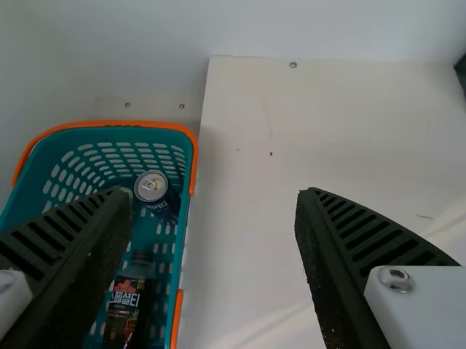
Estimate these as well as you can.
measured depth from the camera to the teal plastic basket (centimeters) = 49.2
